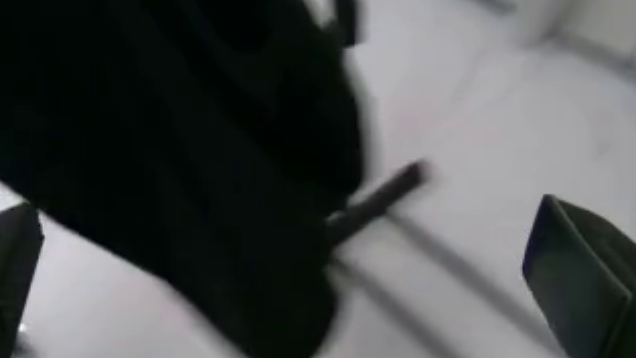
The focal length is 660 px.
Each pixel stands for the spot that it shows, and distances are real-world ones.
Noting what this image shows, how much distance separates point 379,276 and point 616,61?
0.729 meters

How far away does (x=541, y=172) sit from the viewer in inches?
53.24

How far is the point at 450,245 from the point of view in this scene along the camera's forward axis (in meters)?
1.258

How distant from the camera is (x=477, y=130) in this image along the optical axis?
1435mm

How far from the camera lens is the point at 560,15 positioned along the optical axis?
5.039ft

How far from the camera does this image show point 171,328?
1175 millimetres

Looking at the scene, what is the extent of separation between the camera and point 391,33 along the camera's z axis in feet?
5.397

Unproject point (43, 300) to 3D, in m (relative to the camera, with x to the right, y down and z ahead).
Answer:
(-0.534, 0.235, 1.212)

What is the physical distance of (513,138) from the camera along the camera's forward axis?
1414 mm

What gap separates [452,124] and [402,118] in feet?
0.349

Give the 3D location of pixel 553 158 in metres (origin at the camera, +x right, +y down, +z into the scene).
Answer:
(0.462, -0.037, 1.372)

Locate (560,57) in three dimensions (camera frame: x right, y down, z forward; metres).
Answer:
(0.527, -0.264, 1.548)

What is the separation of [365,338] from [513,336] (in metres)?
0.246

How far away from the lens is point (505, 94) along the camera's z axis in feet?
4.907

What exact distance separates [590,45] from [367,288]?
77.1 centimetres

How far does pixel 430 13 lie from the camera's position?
1679mm

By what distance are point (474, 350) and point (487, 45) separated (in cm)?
76.6
